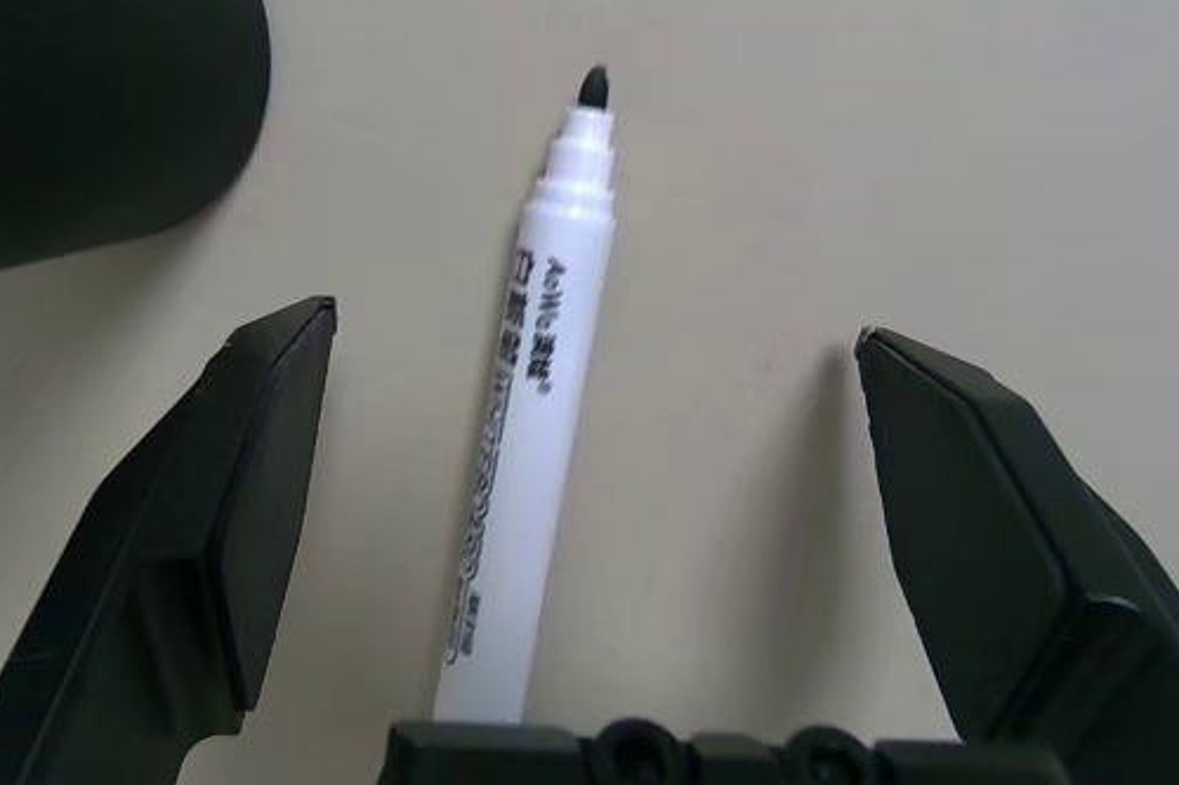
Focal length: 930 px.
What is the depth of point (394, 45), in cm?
14.2
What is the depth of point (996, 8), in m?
0.122
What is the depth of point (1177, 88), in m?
0.118
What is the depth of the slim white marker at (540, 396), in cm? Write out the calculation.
Physical size ≈ 1.4 cm
Opposite edges: (487, 386), (577, 403)
Size in the image = √((577 - 487)² + (403 - 386)²) = 92 px
Depth = focal length × physical size / size in the image = 930 × 1.4 / 92 = 14.2 cm
